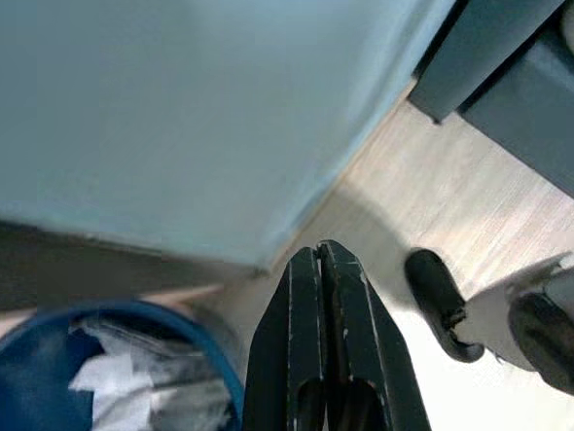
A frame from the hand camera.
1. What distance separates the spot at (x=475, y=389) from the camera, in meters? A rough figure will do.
Estimated at 0.64 meters.
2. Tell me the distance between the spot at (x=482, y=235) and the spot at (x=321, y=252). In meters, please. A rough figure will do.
Approximately 0.65 meters.
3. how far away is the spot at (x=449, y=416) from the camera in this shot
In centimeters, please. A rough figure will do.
I'd estimate 64 centimeters.
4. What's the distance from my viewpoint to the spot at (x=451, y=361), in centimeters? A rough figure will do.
Roughly 65 centimeters.
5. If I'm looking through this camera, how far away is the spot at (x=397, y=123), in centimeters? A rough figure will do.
68 centimeters.
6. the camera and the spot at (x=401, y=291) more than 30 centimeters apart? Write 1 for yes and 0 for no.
1
